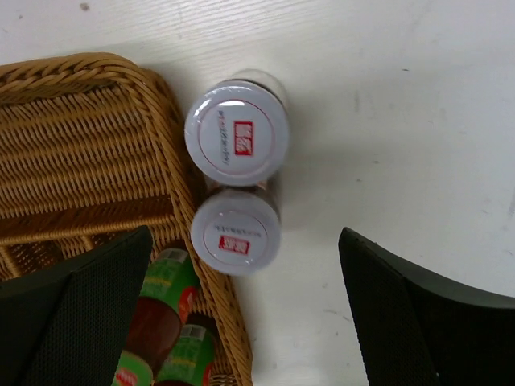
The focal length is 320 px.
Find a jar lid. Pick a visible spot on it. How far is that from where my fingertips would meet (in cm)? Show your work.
Where the fingertips would meet: pixel (244, 232), depth ≈ 14.9 cm
Jar lid: pixel (236, 129), depth ≈ 18.0 cm
Ahead = object depth - fingertip depth = 18.0 - 14.9 = 3.1 cm
Right of the fingertips ≈ -0.6 cm
Down from the fingertips ≈ -5.6 cm
Total distance = √(ahead² + right² + down²) = √(3.1² + (-0.6)² + (-5.6)²) = 6.4 cm
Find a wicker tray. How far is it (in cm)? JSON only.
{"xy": [95, 164], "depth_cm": 29.3}
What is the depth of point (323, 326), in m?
0.37
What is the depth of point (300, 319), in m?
0.36
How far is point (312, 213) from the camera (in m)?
0.30
